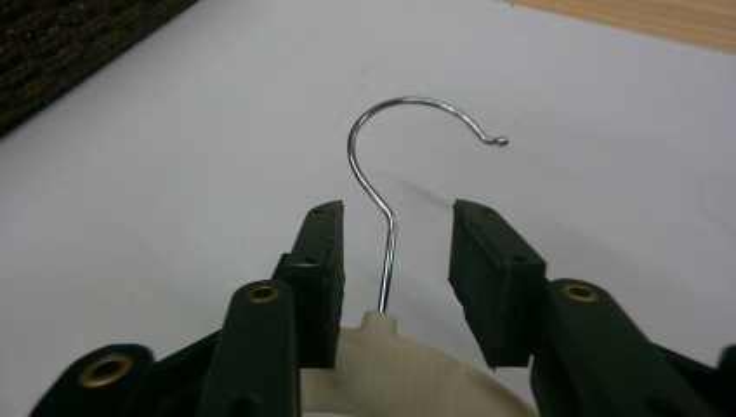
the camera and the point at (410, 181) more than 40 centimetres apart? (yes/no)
No.

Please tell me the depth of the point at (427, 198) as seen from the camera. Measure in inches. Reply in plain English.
The point at (427, 198) lies at roughly 6.8 inches from the camera.

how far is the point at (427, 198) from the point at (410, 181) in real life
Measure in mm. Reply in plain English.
The point at (410, 181) and the point at (427, 198) sit about 13 millimetres from each other.

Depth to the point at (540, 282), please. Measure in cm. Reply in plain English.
The depth of the point at (540, 282) is 7.1 centimetres.

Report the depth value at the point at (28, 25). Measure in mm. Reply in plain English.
The distance between the lens and the point at (28, 25) is 225 millimetres.

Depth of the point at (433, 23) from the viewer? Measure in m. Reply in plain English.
The point at (433, 23) sits 0.239 metres from the camera.

